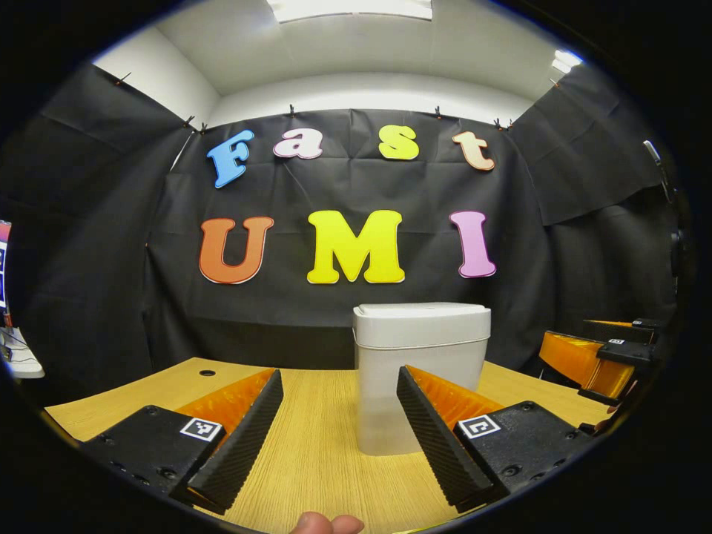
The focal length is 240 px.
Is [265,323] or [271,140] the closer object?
[265,323]

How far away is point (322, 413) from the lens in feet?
1.376

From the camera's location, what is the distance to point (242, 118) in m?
0.925

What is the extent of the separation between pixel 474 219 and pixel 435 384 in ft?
2.965

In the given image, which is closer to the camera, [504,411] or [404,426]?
[504,411]

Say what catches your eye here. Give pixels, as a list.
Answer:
- wooden desktop (316, 452)

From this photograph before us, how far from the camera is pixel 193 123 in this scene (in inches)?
31.73

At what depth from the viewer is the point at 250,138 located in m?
0.879

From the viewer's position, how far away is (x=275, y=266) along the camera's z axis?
788 millimetres

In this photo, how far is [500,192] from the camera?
0.842 m

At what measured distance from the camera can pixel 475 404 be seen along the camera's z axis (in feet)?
0.281

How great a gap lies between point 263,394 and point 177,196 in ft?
3.381

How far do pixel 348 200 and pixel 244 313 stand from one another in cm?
59.7

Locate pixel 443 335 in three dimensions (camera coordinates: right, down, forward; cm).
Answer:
(10.4, 9.0, 25.4)

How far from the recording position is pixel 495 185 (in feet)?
2.816

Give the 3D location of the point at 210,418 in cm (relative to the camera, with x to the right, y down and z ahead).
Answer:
(-6.3, 7.6, 6.8)

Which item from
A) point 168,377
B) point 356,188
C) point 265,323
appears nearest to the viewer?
point 168,377

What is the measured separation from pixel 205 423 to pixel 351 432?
0.413 meters
